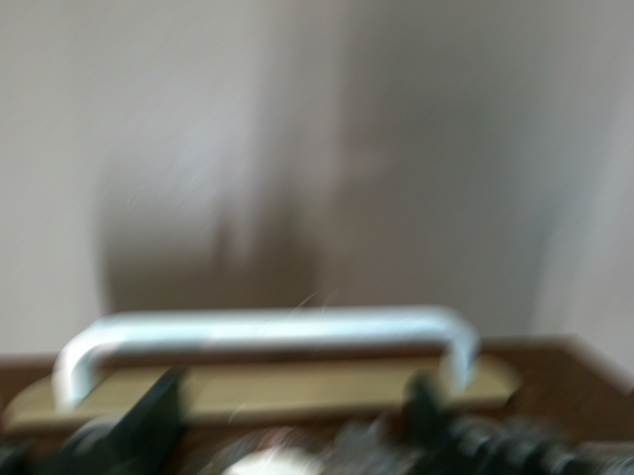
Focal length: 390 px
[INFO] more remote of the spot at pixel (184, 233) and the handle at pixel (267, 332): the spot at pixel (184, 233)
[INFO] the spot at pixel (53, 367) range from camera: 19.4 cm
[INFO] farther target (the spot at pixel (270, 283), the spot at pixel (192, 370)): the spot at pixel (270, 283)
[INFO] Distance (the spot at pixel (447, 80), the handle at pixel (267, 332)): 22.2 cm
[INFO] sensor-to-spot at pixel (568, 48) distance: 27.4 cm
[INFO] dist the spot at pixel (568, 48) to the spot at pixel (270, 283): 27.9 cm
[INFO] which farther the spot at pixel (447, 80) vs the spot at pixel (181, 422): the spot at pixel (447, 80)
